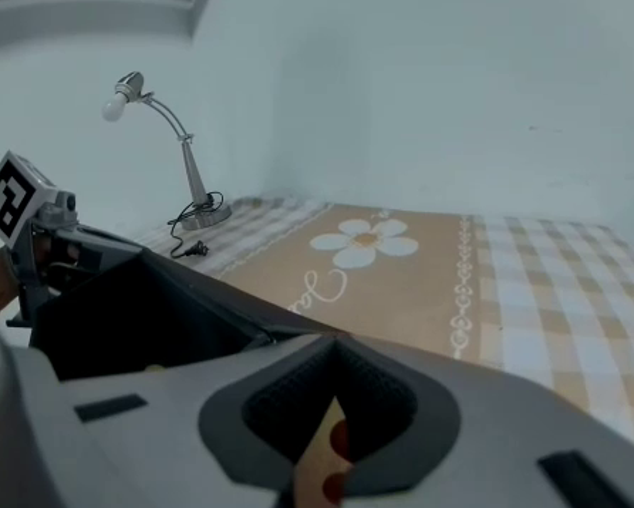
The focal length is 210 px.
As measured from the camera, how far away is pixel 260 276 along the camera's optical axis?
0.975ft

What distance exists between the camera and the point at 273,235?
424mm

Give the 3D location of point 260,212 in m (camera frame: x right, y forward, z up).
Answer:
(-0.157, 0.580, 0.113)

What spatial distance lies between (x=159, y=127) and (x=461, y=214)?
968mm

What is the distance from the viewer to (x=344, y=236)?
37.1 centimetres

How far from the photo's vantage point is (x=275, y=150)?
57.9 cm

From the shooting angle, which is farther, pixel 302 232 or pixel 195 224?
pixel 195 224

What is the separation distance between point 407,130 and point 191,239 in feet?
1.793

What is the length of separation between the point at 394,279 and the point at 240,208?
0.550 meters

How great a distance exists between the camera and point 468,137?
31.4 cm

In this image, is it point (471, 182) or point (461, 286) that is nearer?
point (461, 286)

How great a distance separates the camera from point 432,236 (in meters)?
0.318

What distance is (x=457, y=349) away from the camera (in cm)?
14.9

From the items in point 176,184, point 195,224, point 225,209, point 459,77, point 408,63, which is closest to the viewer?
point 459,77

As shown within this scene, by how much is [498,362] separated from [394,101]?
46.0cm

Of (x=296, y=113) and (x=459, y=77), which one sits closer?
(x=459, y=77)

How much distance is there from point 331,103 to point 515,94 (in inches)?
15.26

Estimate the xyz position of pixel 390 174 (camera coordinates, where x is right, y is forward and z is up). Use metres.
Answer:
(0.163, 0.437, 0.176)

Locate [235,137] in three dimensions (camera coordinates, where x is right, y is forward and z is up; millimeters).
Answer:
(-285, 643, 389)

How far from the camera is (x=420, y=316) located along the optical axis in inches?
7.44

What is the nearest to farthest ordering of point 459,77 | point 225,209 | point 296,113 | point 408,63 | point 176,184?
point 459,77, point 408,63, point 296,113, point 225,209, point 176,184

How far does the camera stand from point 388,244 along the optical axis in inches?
12.73

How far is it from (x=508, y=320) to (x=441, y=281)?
8.5 centimetres
